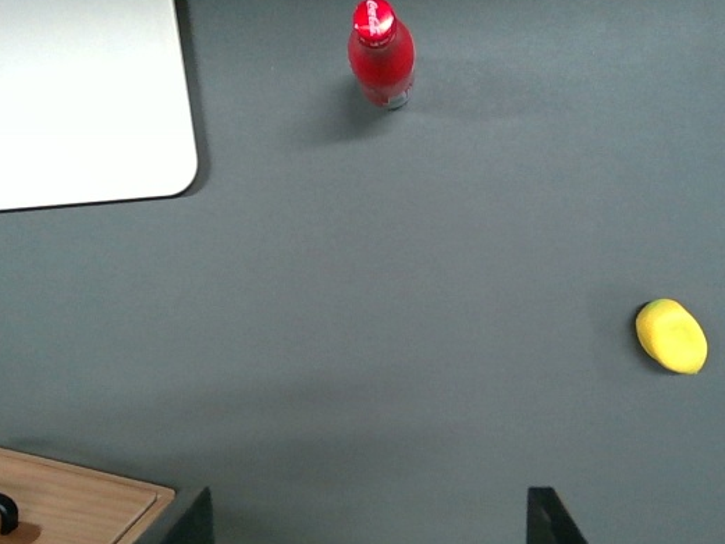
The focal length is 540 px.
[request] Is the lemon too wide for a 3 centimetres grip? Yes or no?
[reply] Yes
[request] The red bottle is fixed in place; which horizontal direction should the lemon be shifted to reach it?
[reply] Left
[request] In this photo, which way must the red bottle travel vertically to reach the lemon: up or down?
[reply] Down
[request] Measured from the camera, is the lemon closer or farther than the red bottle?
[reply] Farther
